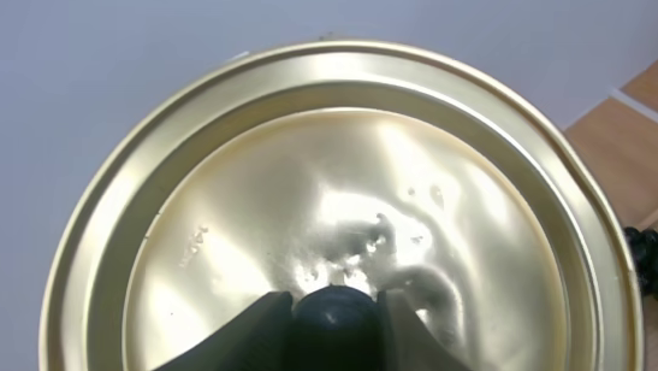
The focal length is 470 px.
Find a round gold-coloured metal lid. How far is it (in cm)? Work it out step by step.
Position in the image: (365, 165)
Edge pixels: (76, 211), (633, 273)
Size in pixels = √((633 − 76)² + (273 − 211)²) = 560 px
True size ≈ 16.4 cm
Distance from the camera = focal length × true size ÷ size in pixels = 470 × 16.4 ÷ 560 = 13.8 cm
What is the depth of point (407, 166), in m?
0.15
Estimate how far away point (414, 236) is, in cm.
14.7
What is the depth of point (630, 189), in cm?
51.0
